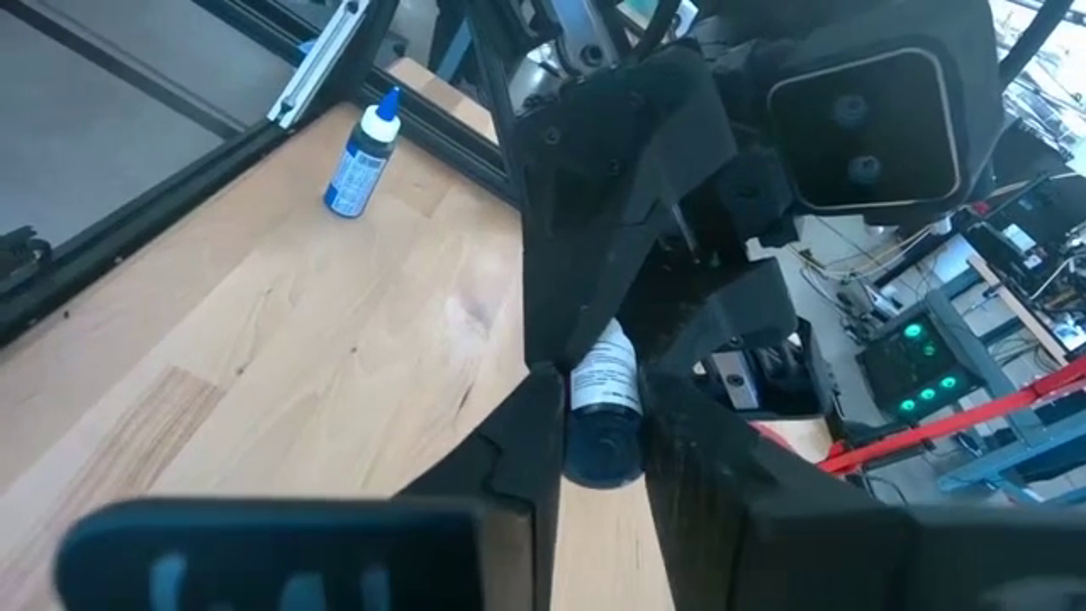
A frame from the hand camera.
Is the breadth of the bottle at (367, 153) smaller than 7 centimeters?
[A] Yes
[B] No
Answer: A
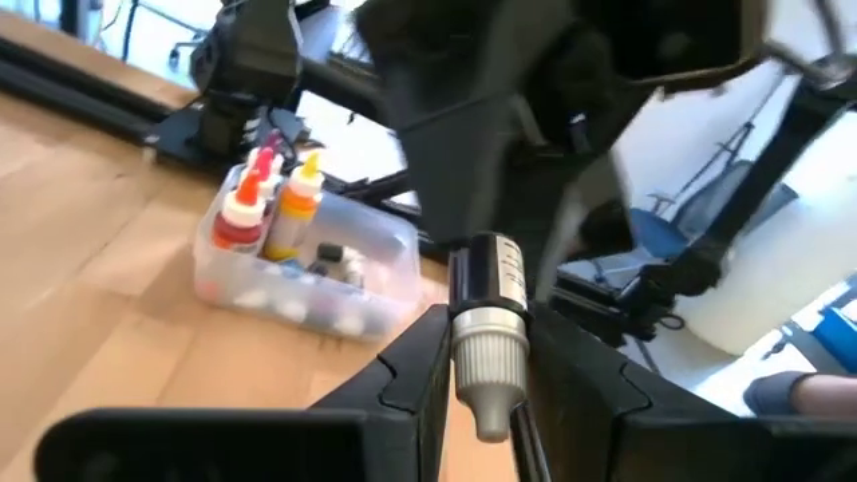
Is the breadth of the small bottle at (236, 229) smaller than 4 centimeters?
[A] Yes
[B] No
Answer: A
